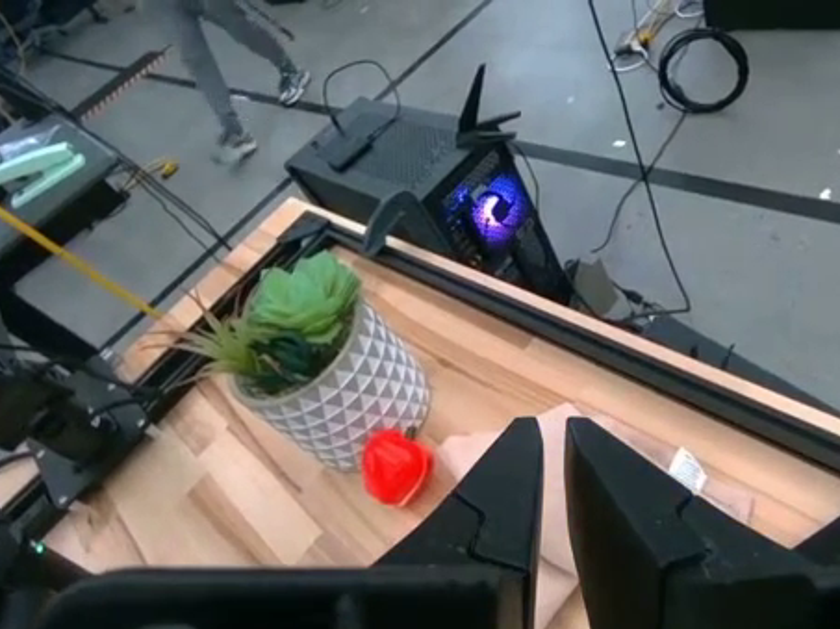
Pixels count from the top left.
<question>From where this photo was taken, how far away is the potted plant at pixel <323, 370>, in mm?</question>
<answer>~469 millimeters</answer>
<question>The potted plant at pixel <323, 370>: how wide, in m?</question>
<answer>~0.125 meters</answer>
